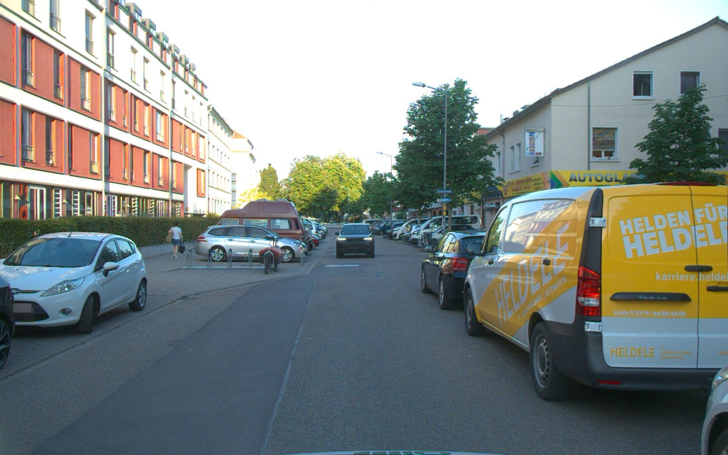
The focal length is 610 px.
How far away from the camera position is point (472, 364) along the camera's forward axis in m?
6.86

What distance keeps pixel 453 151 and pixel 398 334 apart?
27.6 m

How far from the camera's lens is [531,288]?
234 inches

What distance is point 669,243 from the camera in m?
4.74

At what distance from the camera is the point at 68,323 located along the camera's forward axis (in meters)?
8.98

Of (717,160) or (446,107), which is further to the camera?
(446,107)

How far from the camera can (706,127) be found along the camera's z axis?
28.6 metres

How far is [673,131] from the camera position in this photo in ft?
95.1

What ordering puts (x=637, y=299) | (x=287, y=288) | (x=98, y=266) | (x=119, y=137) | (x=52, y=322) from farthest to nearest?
(x=119, y=137)
(x=287, y=288)
(x=98, y=266)
(x=52, y=322)
(x=637, y=299)

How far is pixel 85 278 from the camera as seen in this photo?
31.0 feet

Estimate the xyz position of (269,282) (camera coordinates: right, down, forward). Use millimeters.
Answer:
(-2878, 1591, 17460)

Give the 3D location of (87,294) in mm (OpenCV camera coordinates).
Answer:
(-4294, 1028, 9316)

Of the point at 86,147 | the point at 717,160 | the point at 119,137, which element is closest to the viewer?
the point at 717,160

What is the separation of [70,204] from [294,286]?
78.4 feet

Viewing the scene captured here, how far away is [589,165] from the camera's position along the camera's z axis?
32877mm

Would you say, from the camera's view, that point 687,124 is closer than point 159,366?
No

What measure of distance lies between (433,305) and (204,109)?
5888 centimetres

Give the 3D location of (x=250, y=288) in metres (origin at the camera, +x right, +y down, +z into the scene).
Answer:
(-3.09, 1.60, 15.88)

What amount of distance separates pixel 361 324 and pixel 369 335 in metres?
0.88

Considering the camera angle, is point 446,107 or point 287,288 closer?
point 287,288

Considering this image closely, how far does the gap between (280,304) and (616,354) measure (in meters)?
8.47

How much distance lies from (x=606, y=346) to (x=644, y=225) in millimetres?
941

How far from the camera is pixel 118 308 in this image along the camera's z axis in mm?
10880
